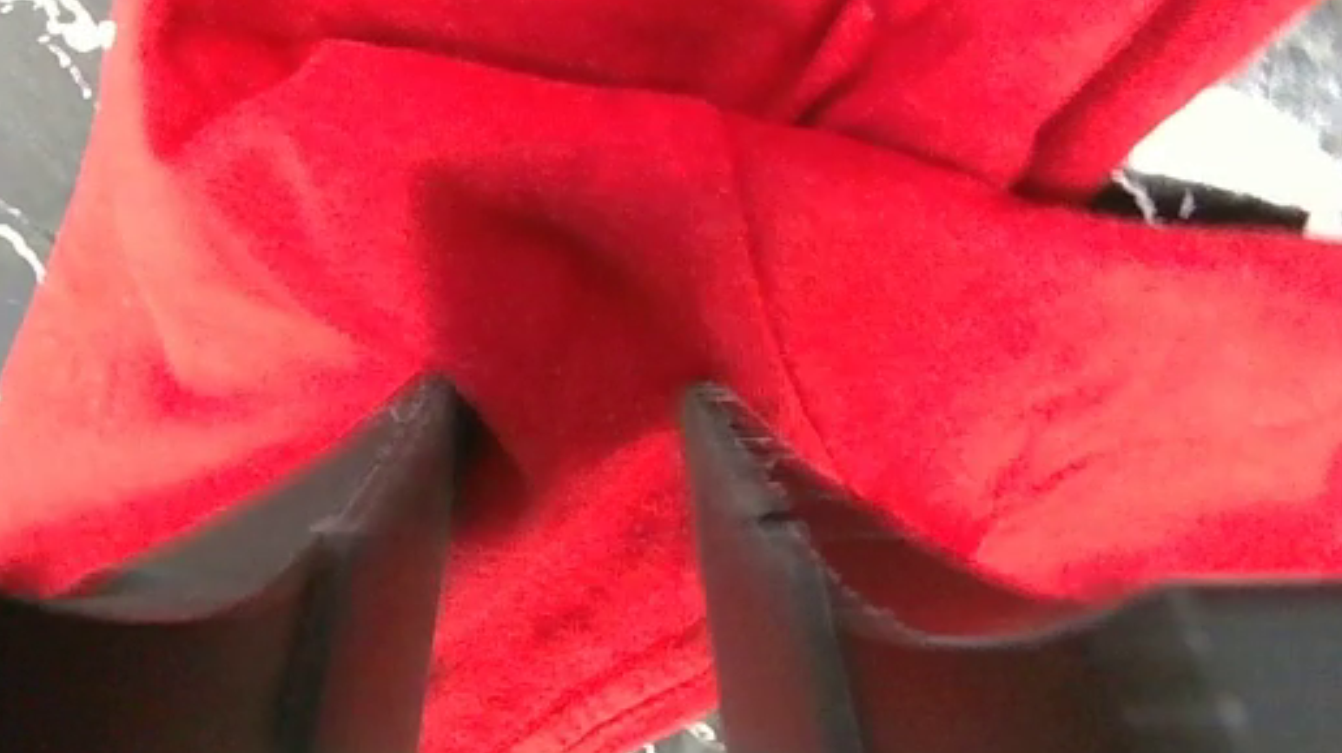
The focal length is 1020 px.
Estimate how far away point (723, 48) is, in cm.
16.5
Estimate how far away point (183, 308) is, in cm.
16.8
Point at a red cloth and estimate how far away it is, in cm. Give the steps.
Location: (618, 22)
Edges: (61, 239), (1299, 239)
Size in the image = 1299 - 61 = 1238 px
Real size ≈ 21.3 cm
Depth = focal length · real size / size in the image = 1020 · 21.3 / 1238 = 17.5 cm
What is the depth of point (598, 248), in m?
0.155
